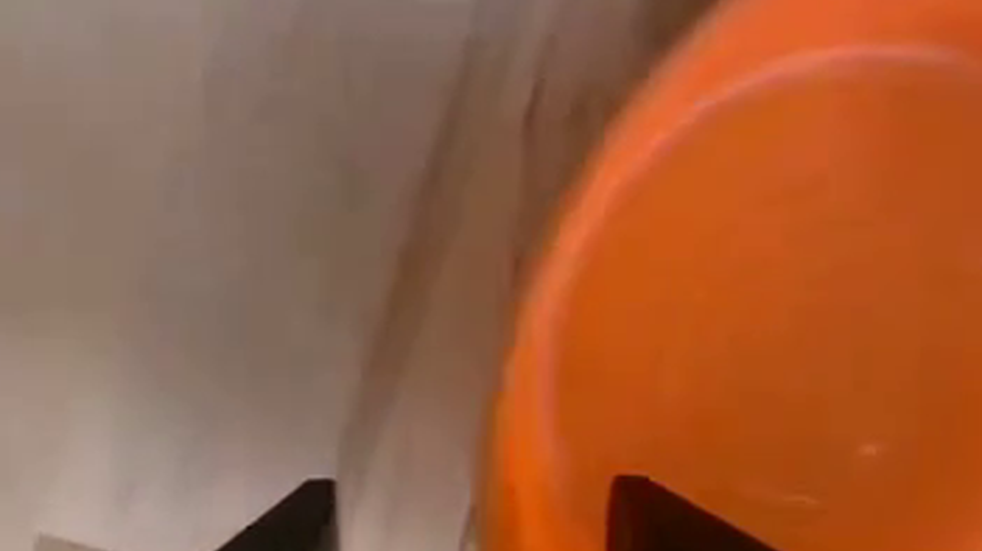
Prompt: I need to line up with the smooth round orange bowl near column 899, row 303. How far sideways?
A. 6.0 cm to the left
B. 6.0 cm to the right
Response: B. 6.0 cm to the right

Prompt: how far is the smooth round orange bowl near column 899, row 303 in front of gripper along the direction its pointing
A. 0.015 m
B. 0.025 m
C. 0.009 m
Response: B. 0.025 m

